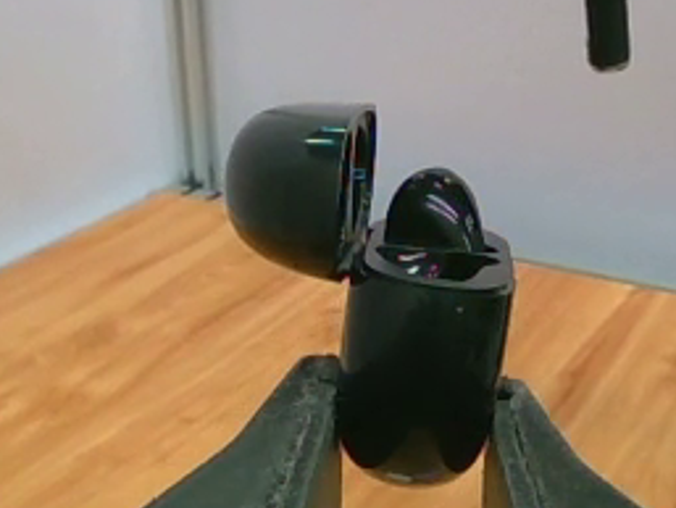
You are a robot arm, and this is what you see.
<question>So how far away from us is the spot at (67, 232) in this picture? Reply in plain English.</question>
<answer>About 0.913m.</answer>
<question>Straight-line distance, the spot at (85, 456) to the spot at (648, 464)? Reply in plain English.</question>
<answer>Estimated: 0.309m.</answer>
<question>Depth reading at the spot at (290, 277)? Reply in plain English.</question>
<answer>The camera is 0.785m from the spot at (290, 277).</answer>
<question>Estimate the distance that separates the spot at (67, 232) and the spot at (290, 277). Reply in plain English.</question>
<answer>Somewhere around 0.239m.</answer>
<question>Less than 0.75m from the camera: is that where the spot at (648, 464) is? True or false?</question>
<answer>True.</answer>
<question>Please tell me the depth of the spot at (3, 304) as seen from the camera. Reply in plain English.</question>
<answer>Approximately 0.758m.</answer>
